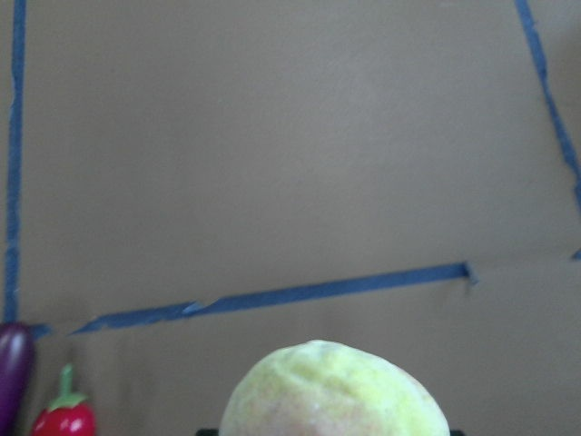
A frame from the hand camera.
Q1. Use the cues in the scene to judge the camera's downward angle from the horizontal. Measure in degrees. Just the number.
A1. 76

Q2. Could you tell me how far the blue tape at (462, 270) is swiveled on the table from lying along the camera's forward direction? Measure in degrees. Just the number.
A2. 87

